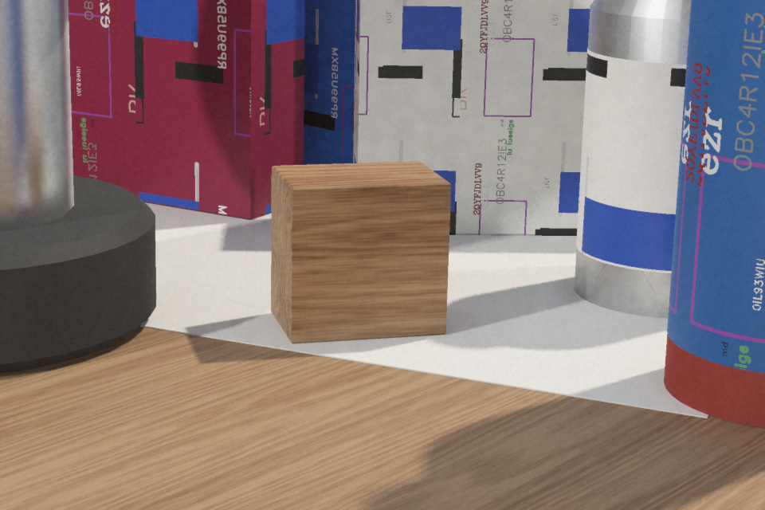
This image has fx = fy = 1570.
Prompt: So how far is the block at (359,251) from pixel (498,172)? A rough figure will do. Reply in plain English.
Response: It comes to 142 mm.

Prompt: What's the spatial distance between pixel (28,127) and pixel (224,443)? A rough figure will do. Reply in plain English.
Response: About 119 mm, straight-line.

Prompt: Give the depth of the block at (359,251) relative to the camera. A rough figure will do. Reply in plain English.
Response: It's 469 mm away.

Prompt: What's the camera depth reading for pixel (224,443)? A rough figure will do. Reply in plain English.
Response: 396 mm.

